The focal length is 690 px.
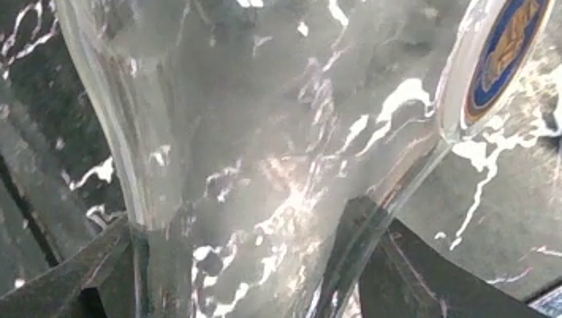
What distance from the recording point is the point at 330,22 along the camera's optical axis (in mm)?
96

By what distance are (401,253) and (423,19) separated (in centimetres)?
3.7

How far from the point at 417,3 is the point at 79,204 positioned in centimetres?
31.5

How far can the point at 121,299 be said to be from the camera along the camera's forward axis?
0.105 metres

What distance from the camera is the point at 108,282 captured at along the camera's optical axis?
98mm

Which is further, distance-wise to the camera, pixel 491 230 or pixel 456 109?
pixel 491 230

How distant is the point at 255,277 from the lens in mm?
104

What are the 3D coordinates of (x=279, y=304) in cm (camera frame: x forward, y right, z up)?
(10.5, 0.0, -2.2)

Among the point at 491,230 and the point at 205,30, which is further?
the point at 491,230

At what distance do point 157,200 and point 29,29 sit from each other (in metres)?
0.305

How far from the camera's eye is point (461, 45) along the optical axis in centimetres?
10.0

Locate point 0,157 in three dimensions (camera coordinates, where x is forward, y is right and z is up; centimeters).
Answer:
(39.4, -16.2, 0.1)

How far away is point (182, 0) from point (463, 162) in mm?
255

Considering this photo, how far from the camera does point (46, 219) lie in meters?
0.392

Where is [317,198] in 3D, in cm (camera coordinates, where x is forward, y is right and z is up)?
(10.3, 0.5, -0.6)

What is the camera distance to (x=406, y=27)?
0.097m

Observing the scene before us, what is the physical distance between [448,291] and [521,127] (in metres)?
0.249

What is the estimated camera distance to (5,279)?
0.395 m

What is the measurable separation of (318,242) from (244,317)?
1.6 cm

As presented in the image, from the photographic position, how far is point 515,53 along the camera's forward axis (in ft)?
0.348
